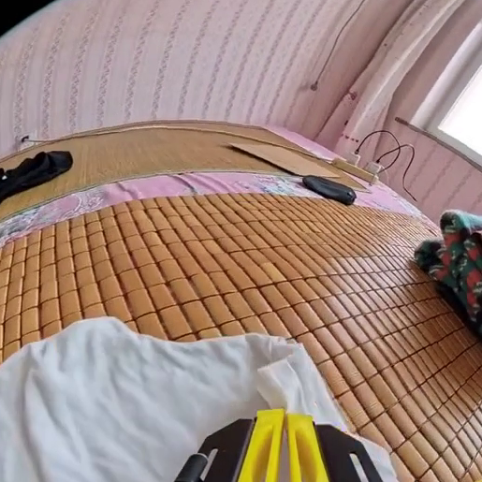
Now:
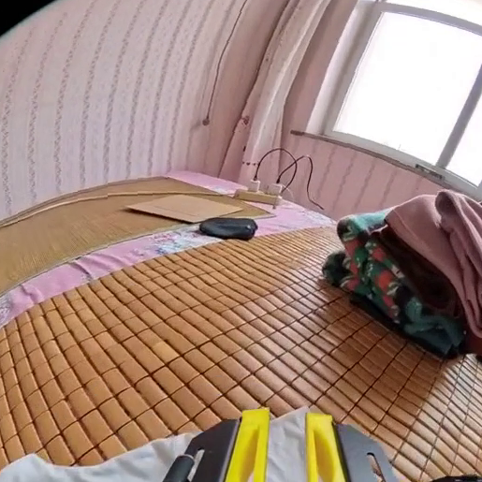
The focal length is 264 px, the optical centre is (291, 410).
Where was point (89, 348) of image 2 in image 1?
[194, 248]
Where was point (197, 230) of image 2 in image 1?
[301, 182]
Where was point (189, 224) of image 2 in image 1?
[292, 174]
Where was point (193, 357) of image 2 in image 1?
[299, 285]
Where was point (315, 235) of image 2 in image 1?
[406, 221]
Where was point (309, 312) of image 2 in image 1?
[400, 284]
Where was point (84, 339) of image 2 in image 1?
[189, 239]
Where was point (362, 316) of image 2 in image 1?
[443, 305]
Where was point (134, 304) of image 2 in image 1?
[241, 225]
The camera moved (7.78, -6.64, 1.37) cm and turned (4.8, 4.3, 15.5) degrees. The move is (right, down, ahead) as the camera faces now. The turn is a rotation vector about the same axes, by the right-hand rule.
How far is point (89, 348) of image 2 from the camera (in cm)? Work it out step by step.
In image 1: (194, 248)
Lens distortion: too large to triangulate
Depth by eye ≈ 31.2 cm
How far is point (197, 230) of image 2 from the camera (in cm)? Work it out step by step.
In image 1: (301, 182)
Lens distortion: too large to triangulate
Depth by eye ≈ 61.2 cm
